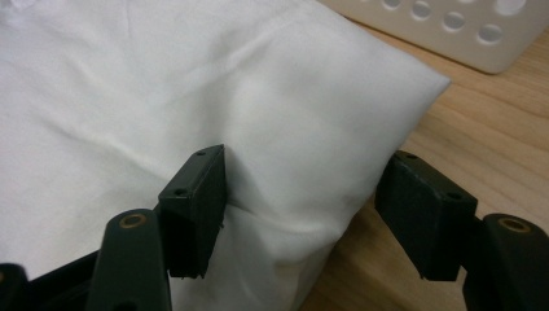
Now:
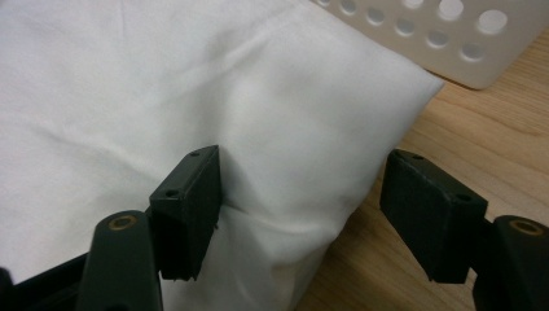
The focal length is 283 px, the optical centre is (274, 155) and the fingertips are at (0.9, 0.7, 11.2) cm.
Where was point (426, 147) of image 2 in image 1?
[441, 130]
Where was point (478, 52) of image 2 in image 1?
[495, 35]
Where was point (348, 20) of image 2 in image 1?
[362, 8]
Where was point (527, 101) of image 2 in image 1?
[543, 85]
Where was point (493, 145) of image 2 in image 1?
[508, 129]
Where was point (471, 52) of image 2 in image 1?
[488, 35]
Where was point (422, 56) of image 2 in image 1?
[438, 40]
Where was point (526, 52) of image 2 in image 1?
[541, 37]
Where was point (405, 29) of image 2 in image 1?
[421, 13]
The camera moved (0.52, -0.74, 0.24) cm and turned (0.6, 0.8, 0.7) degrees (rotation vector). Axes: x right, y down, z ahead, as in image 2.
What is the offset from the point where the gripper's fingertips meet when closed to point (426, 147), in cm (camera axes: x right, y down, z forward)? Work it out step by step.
Same point in image 1: (441, 130)
Lens distortion: small
Corrected for the turn = (441, 130) rotated by (-0.6, -0.8, -0.7) degrees = (435, 131)
Shift in y = 131 - 147 = -16 px
Pixels from centre = 131 - 155 = -24 px
Depth = (focal length × move down - pixels from centre × move ahead) / shift = (283 × (-0.74) - (-24) × 0.24) / (-16) = (-209.42 - (-5.76)) / (-16) = -203.66 / (-16) = 12.7 cm
Right of the camera = (x - centre x) × depth / focal length = (426 - 274) × 12.7 / 283 = 6.8 cm
Down from the camera = (y - centre y) × depth / focal length = (147 - 155) × 12.7 / 283 = -0.4 cm
From the fingertips = (right, down, depth) - fingertips = (6.8, -0.4, 12.7) - (0.9, 0.7, 11.2) = (5.9, -1.1, 1.5) cm
Would the fingertips close on that exact spot? no
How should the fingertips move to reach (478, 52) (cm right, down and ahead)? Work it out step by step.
Same point in image 1: (495, 35)
Lens distortion: small
Corrected for the turn = (495, 35) rotated by (-0.6, -0.8, -0.7) degrees = (486, 37)
Shift in y = 37 - 52 = -15 px
Pixels from centre = 37 - 155 = -118 px
Depth = (focal length × move down - pixels from centre × move ahead) / shift = (283 × (-0.74) - (-118) × 0.24) / (-15) = (-209.42 - (-28.32)) / (-15) = -181.1 / (-15) = 12.1 cm
Right of the camera ≈ 8.9 cm
Down from the camera ≈ -4.5 cm
From the fingertips = (right, down, depth) - fingertips = (8.9, -4.5, 12.1) - (0.9, 0.7, 11.2) = (8.0, -5.2, 0.9) cm
Would the fingertips close on that exact spot? no
